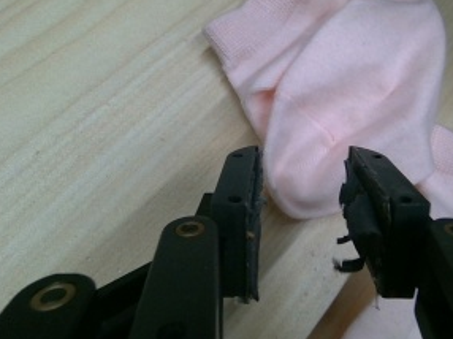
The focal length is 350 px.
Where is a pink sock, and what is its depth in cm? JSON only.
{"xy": [328, 45], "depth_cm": 12.2}
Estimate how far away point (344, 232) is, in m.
0.133
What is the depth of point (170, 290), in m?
0.055
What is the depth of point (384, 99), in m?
0.123
